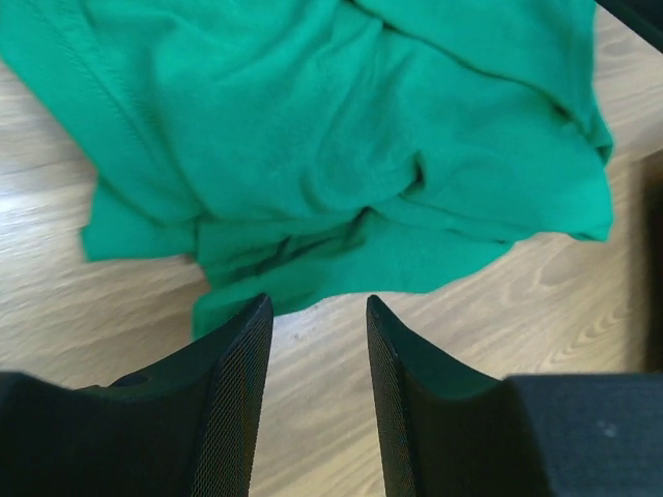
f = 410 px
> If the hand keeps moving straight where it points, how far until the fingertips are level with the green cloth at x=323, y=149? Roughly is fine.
4 cm
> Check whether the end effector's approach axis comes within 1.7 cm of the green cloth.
no
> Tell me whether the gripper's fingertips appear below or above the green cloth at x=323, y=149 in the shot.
below
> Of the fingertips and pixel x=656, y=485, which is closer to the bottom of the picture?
pixel x=656, y=485
